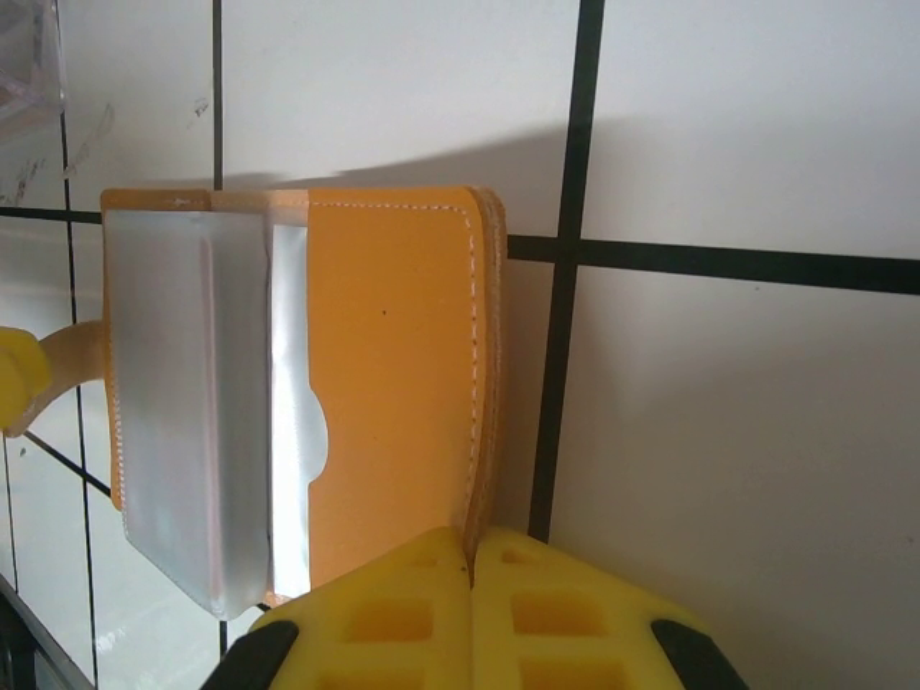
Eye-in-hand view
To center the gripper on the orange cover at (x=388, y=361), go left or right? Answer: left
How far ahead along the tool axis is the orange cover at (x=388, y=361) from the TCP, in inches? Answer: about 0.6 inches
up/down in my cam frame to face the orange cover at (x=388, y=361) Answer: up
